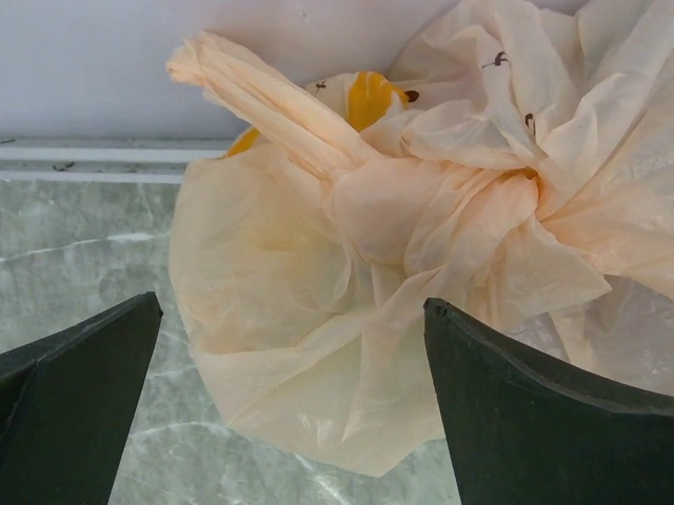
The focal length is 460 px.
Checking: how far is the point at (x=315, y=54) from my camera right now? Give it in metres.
0.238 m.
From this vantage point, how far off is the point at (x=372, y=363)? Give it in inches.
6.1 in.
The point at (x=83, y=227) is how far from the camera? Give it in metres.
0.302 m.
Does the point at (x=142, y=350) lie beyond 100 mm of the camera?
Yes.
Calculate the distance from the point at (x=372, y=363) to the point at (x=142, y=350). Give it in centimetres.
7.3 cm.
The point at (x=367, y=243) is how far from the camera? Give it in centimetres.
15.6 cm.
